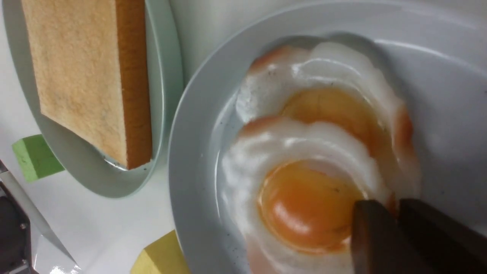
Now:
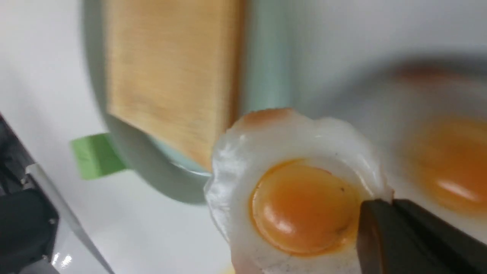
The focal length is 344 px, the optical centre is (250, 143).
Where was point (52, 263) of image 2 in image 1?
[33, 266]
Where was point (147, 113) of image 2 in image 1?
[68, 110]
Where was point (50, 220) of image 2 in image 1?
[21, 225]
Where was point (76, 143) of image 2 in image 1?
[15, 147]
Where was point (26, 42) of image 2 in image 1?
out of view
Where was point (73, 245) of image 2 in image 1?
[48, 249]
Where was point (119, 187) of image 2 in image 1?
[70, 187]
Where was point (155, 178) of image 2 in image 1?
[86, 176]
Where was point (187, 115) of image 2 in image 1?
[97, 108]
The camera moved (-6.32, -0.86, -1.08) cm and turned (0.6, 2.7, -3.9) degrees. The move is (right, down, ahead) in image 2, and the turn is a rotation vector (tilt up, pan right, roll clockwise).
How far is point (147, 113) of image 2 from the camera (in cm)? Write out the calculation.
Match in image 1: (68, 110)
Lens distortion: small
Corrected for the turn = (68, 110) rotated by (-0.6, -2.7, 3.9) degrees = (50, 100)
Shift in x = 50 - 147 = -97 px
Pixels from centre = 50 - 250 = -200 px
Depth = (focal length × move right - pixels from centre × move ahead) / shift = (344 × (-6.32) - (-200) × (-1.08)) / (-97) = (-2174.08 - 216) / (-97) = -2390.08 / (-97) = 24.6 cm
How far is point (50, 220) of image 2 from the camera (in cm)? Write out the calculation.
Match in image 1: (21, 225)
Lens distortion: small
Corrected for the turn = (21, 225) rotated by (-0.6, -2.7, 3.9) degrees = (-9, 215)
Shift in x = -9 - 50 = -59 px
Pixels from centre = -9 - 250 = -259 px
Depth = (focal length × move right - pixels from centre × move ahead) / shift = (344 × (-6.32) - (-259) × (-1.08)) / (-59) = (-2174.08 - 279.72) / (-59) = -2453.8 / (-59) = 41.6 cm
